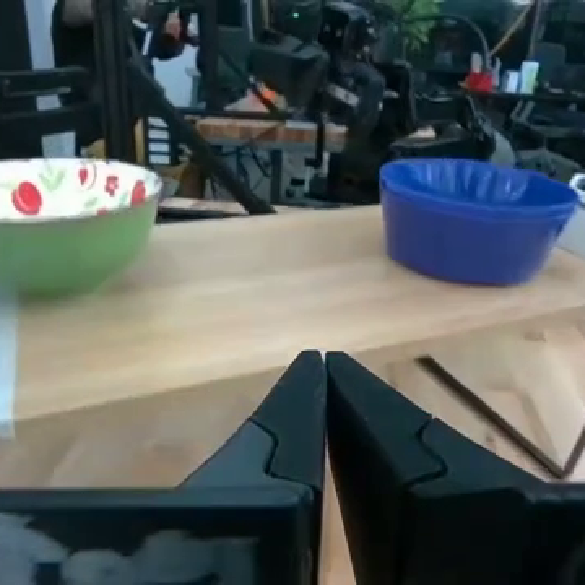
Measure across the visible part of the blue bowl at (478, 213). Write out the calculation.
Physical size ≈ 10.0 cm
Edges: (384, 216), (563, 227)
Size in pixels = sqrt((563 - 384)^2 + (227 - 216)^2) = 179 px
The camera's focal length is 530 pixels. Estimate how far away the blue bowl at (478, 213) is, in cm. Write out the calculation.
Distance = focal length * physical size / size in pixels = 530 * 10.0 / 179 = 29.6 cm
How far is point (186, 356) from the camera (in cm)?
22.9
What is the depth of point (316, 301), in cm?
28.3
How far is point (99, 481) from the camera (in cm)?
34.8
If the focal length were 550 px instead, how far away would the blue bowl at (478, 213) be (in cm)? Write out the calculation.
Distance = focal length * physical size / size in pixels = 550 * 10.0 / 179 = 30.7 cm
